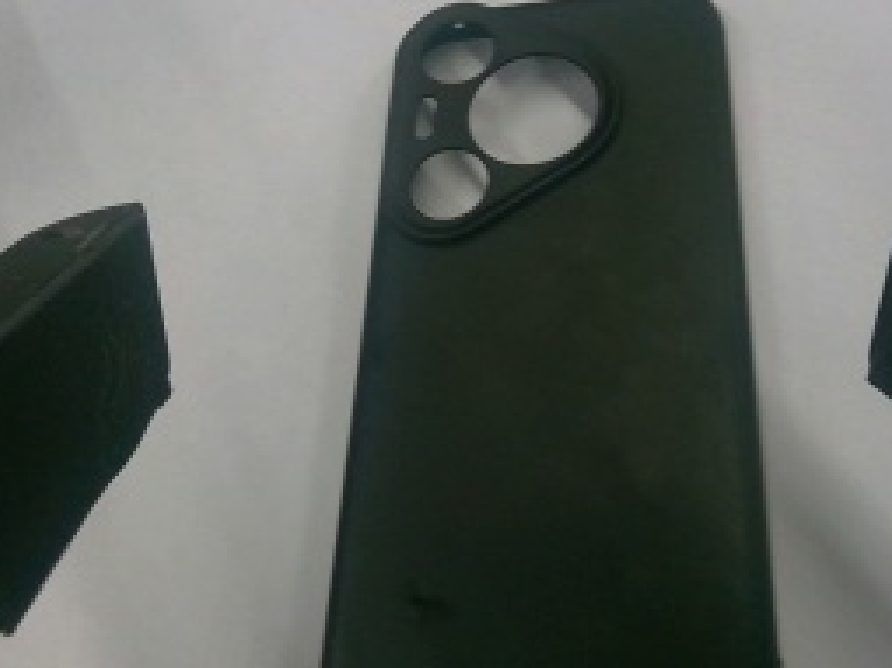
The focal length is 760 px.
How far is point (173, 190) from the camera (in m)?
0.201
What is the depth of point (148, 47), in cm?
22.6
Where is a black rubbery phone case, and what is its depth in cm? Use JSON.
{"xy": [550, 536], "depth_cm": 13.3}
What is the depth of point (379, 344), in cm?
15.7
